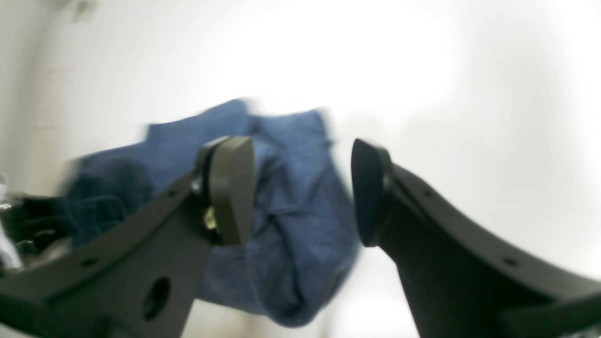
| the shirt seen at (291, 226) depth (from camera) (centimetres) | 19 |
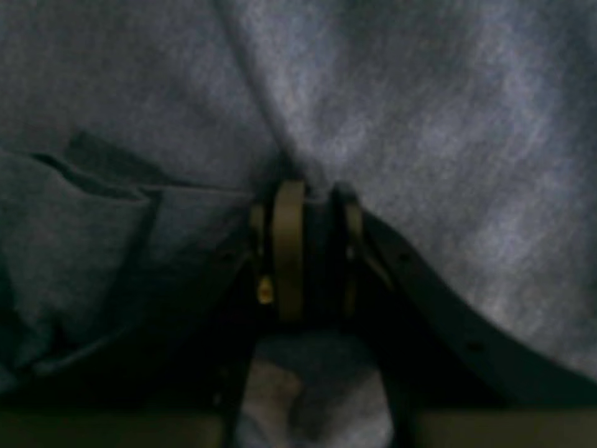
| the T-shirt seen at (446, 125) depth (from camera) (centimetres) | 11 |
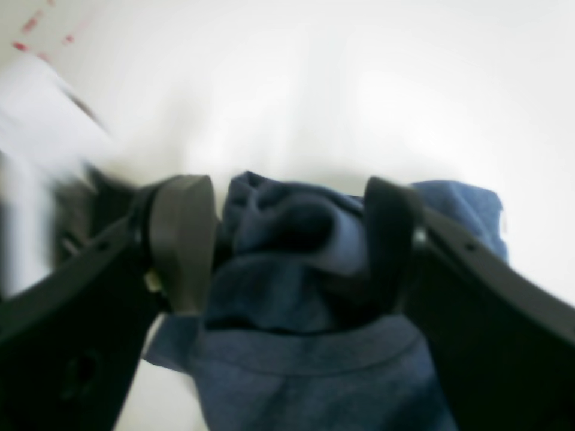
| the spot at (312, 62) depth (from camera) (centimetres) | 33 |
